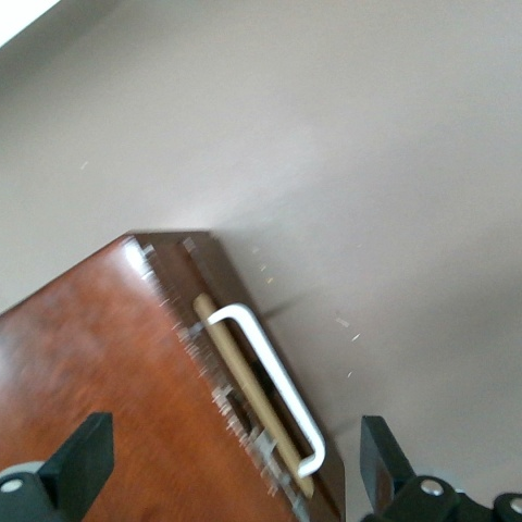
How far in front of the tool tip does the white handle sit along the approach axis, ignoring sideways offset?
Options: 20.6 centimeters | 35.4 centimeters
20.6 centimeters

